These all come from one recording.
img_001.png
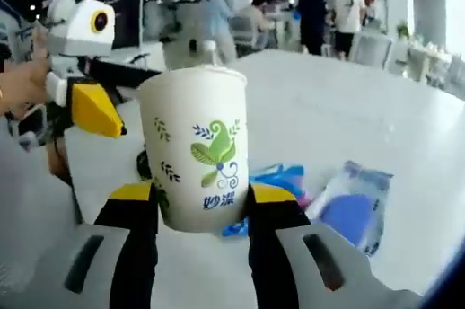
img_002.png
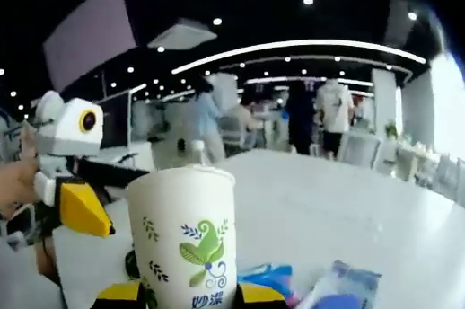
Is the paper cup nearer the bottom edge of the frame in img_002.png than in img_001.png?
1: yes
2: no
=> 1
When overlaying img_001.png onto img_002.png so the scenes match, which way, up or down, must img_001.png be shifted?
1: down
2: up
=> 1
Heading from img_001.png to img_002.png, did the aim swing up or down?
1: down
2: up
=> 2
